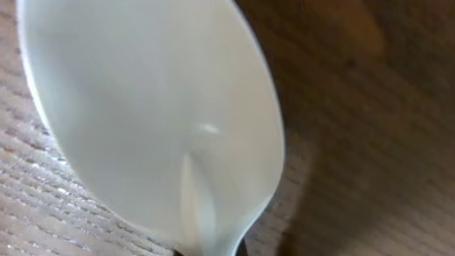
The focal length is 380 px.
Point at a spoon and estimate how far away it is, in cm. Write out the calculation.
Pixel: (150, 82)
Endpoints: (84, 183), (267, 70)
Size in pixels = sqrt((267 - 84)^2 + (183 - 70)^2) = 215 px
True size: about 3.7 cm
Depth = focal length * true size / size in pixels = 380 * 3.7 / 215 = 6.5 cm
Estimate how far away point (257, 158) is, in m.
0.069
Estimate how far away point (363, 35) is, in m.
0.065
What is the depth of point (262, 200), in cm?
7.4
